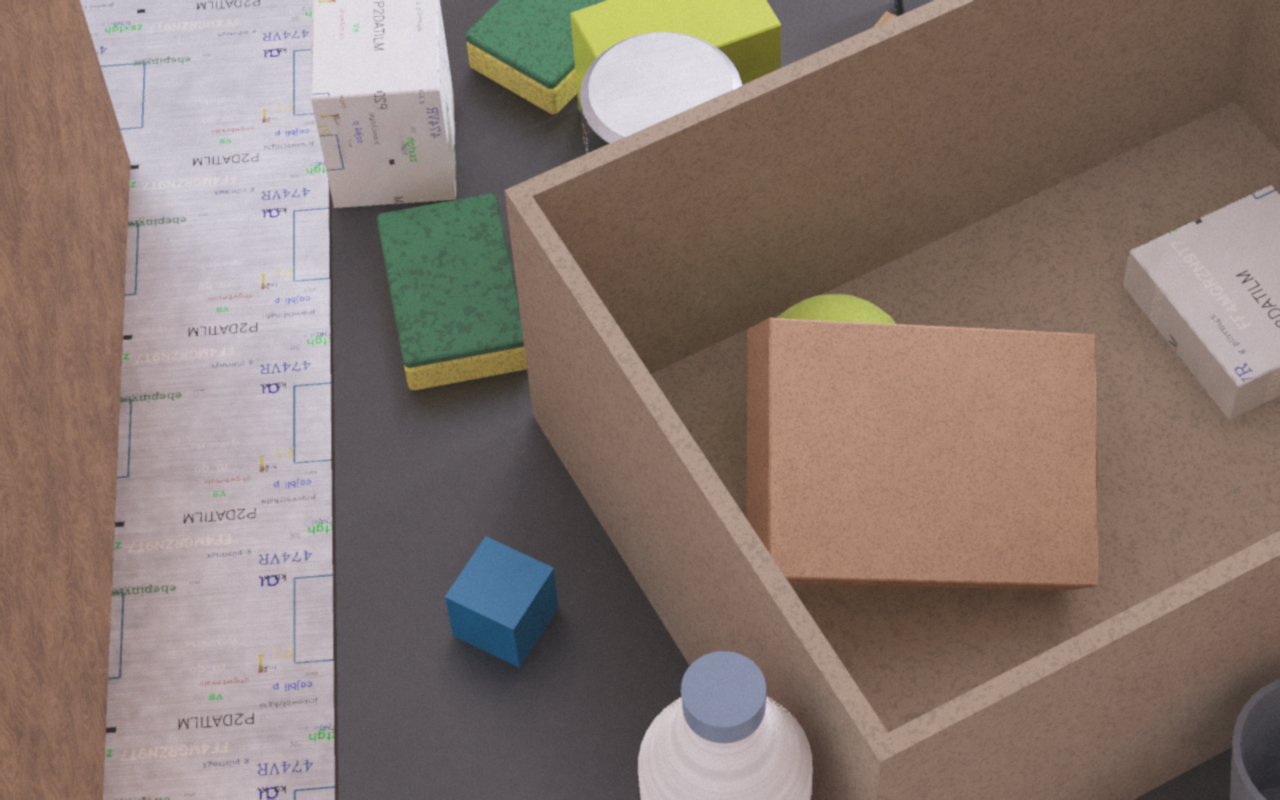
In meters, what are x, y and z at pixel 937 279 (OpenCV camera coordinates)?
(0.143, -0.058, 1.268)

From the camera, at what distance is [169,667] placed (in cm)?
193.8

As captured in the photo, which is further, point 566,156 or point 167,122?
point 167,122

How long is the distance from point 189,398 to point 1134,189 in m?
0.984

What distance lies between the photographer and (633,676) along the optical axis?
115.8 cm

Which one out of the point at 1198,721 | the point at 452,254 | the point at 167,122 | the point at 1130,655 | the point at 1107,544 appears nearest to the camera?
the point at 1130,655

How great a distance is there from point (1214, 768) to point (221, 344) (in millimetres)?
1150

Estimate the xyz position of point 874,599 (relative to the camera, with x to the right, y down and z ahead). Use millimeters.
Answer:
(104, 89, 1172)

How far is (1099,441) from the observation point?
121.4 cm

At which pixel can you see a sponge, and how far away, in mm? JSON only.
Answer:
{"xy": [452, 291], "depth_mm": 1247}

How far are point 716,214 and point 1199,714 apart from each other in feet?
0.989

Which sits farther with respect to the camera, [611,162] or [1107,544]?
[1107,544]

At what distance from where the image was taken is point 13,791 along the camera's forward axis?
1615 millimetres

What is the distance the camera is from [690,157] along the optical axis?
1.128 metres

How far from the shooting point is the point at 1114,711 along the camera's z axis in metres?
1.025

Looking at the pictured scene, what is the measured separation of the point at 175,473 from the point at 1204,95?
3.246ft

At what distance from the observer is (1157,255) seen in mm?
1236

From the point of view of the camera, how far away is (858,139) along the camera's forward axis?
1.181m
